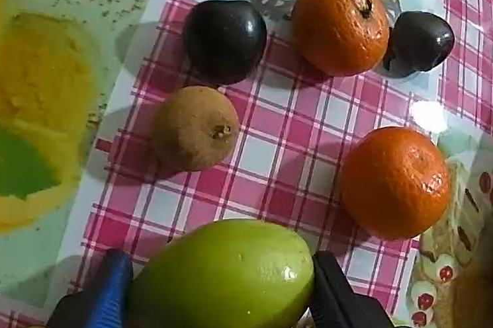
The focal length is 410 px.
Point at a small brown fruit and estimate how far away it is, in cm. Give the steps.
Pixel: (194, 125)
Endpoints: (151, 128), (237, 128)
Size in the image = 237 − 151 = 86 px
True size ≈ 2.5 cm
Distance = focal length × true size ÷ size in the image = 410 × 2.5 ÷ 86 = 11.9 cm
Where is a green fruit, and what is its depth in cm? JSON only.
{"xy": [227, 286], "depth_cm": 9.7}
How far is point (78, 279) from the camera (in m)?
0.122
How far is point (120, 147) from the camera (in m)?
0.132
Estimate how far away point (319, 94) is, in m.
0.151
